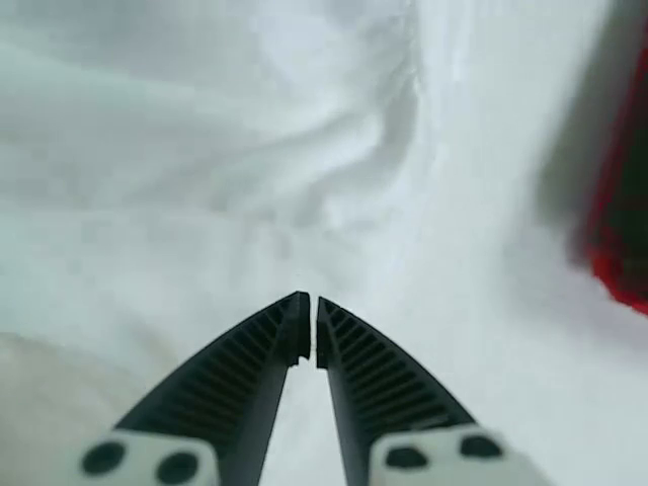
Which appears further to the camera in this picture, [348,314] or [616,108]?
[616,108]

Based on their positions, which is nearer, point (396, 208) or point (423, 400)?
point (423, 400)

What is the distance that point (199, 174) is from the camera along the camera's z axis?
0.541 ft

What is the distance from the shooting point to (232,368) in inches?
3.90

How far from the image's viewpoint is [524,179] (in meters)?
0.177

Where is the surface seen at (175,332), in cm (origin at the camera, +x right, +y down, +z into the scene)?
(-5.8, 3.3, 16.7)

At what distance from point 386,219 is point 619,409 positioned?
12.3cm

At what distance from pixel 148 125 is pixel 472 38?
12.4 cm

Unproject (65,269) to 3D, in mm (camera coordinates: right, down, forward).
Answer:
(-95, 9, 162)

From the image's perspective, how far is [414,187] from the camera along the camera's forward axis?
17.3cm

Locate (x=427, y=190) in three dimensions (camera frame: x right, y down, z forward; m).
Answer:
(0.036, -0.020, 0.174)

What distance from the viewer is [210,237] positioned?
0.167m

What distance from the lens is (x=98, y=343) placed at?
164 millimetres

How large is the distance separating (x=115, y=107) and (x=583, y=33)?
17.7cm

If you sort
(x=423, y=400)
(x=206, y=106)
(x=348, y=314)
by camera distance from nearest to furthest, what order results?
(x=423, y=400), (x=348, y=314), (x=206, y=106)

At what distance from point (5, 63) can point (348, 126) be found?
0.398 ft

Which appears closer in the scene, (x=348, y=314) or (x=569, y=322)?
(x=348, y=314)

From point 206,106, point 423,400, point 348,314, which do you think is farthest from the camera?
point 206,106

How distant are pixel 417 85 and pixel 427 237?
0.057 m

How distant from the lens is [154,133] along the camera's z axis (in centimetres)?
16.3

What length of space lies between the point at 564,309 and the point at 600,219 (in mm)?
37

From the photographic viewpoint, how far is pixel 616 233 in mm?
154

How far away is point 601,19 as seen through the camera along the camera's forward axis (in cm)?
17.8
